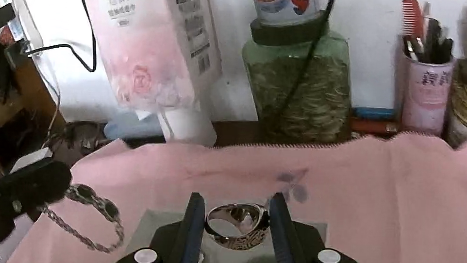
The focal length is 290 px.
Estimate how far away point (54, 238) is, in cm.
33.1
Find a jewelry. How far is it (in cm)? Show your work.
Location: (242, 214)
Opposite edges: (236, 203), (236, 250)
Size in the image = 250 - 203 = 47 px
Real size ~ 2.1 cm
Depth = focal length * real size / size in the image = 290 * 2.1 / 47 = 13.0 cm
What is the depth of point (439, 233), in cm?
21.7
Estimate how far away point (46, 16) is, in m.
0.46
